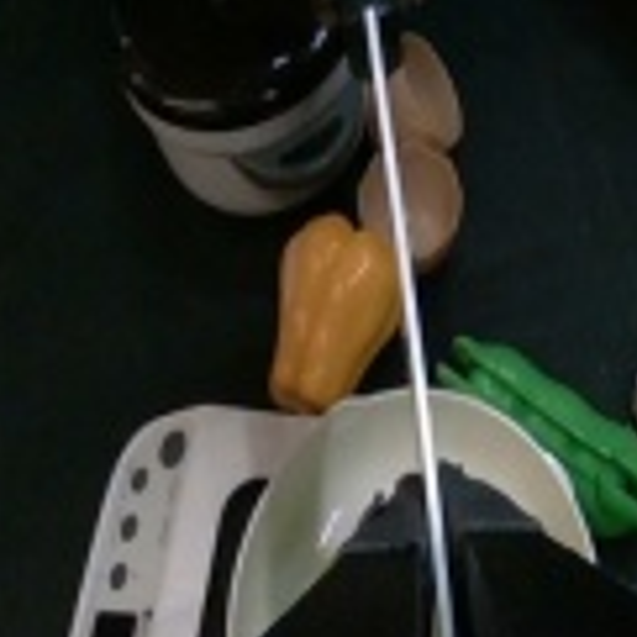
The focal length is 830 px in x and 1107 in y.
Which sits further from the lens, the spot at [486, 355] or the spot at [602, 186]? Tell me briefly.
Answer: The spot at [602, 186], it's more distant.
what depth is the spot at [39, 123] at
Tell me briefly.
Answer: Approximately 0.425 meters.
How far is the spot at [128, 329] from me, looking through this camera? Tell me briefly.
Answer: About 0.363 meters.
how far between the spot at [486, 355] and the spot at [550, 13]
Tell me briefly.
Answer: I get 0.158 meters.
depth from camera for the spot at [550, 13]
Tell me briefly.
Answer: Estimated at 0.395 meters.
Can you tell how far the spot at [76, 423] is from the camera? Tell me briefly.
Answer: Close to 0.348 meters.
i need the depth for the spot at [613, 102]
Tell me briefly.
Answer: Around 0.367 meters.
